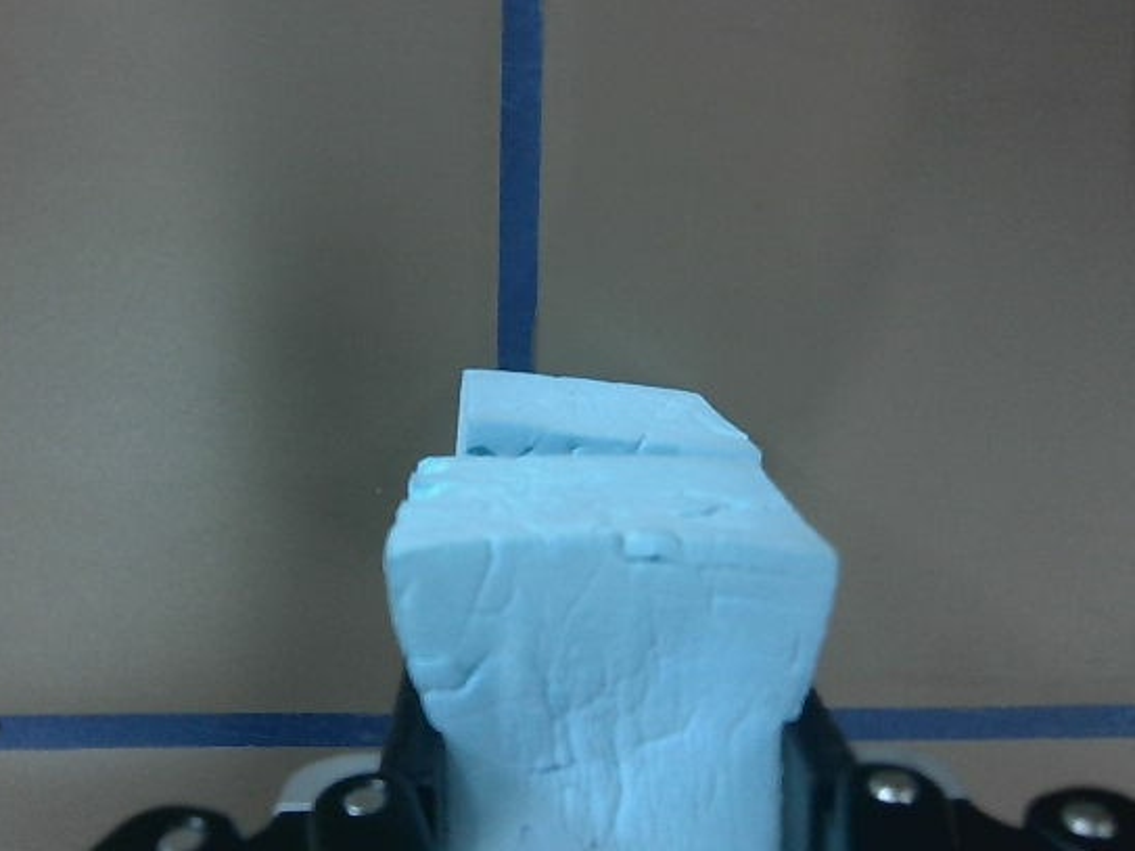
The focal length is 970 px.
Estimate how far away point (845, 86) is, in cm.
23.7
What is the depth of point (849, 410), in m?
0.250
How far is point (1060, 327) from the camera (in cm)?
24.8
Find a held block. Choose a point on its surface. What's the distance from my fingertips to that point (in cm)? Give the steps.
Where the fingertips would meet: pixel (597, 700), depth: about 16.0 cm
Held block: pixel (611, 651), depth: about 14.4 cm
Forward = object depth - fingertip depth = 14.4 - 16.0 = -1.6 cm
Right of the fingertips: about 0.1 cm
Down from the fingertips: about -1.3 cm
Straight-line distance = sqrt(forward^2 + right^2 + down^2) = sqrt((-1.6)^2 + 0.1^2 + (-1.3)^2) = 2.1 cm
